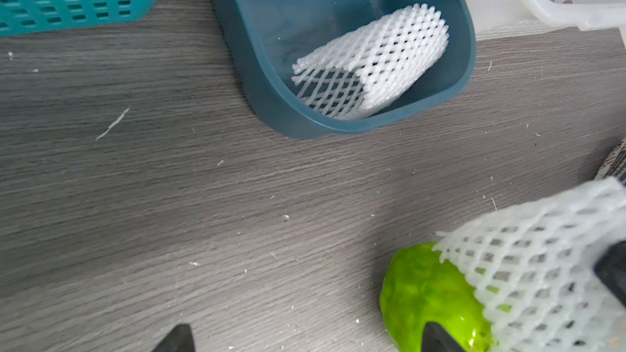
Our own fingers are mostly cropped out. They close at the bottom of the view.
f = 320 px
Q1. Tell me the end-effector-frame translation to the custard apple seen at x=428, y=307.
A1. It's 2.8 inches right, 2.3 inches down and 2.4 inches forward in the gripper's frame.

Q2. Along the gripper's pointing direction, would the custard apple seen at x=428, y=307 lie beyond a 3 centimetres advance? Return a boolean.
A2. True

